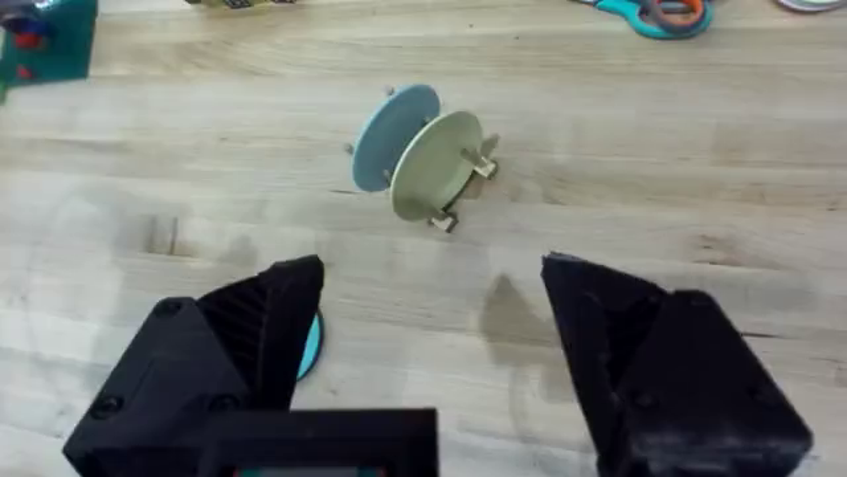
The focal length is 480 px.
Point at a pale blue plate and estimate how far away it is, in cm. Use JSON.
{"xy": [410, 107], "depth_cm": 42.2}
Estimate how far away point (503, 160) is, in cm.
49.5
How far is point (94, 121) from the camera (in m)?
0.642
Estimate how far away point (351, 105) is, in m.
0.549
